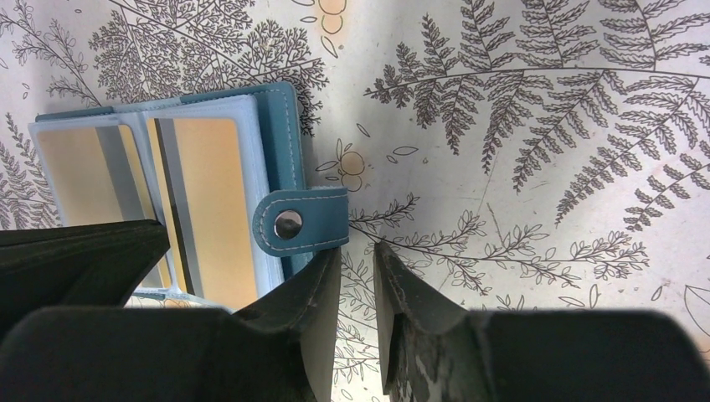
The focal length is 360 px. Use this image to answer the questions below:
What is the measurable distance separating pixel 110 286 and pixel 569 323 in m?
0.179

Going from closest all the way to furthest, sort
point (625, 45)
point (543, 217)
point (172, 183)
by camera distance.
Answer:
point (625, 45) < point (543, 217) < point (172, 183)

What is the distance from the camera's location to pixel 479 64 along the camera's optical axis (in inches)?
4.75

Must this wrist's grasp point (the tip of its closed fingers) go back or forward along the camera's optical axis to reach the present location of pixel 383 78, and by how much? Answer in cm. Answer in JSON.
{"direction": "back", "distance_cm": 1.8}

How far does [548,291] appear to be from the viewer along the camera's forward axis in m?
0.135

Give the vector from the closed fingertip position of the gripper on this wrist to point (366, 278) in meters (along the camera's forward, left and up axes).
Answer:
(0.009, -0.004, -0.014)

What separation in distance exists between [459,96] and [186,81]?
11.7cm

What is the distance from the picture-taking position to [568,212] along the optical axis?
12.5 centimetres

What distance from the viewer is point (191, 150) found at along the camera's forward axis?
5.90 inches

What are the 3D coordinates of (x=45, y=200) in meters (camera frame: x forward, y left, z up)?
(0.212, 0.185, 0.003)

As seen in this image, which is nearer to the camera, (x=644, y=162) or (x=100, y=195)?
(x=644, y=162)

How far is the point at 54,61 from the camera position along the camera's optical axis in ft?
0.587

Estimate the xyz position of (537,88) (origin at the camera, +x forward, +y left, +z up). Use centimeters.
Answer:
(11.7, -5.8, 3.8)

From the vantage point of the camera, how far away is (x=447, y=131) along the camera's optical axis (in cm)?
13.0

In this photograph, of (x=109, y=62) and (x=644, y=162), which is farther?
(x=109, y=62)

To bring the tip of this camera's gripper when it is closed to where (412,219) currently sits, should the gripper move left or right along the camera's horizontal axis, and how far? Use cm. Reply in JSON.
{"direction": "right", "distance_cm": 2.2}

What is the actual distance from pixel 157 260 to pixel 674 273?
0.687 ft

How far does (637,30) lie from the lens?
0.345 feet

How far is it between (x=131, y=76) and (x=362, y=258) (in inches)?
5.34

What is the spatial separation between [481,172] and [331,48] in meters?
0.072

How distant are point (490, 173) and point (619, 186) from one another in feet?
0.133

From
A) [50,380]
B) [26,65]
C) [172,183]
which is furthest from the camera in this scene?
[26,65]

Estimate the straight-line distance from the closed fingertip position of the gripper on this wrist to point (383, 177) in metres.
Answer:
0.032

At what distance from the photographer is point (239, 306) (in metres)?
0.170

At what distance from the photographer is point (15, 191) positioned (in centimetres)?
21.8

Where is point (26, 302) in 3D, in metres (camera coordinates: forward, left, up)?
(0.129, 0.120, -0.035)

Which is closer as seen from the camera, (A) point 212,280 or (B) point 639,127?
(B) point 639,127
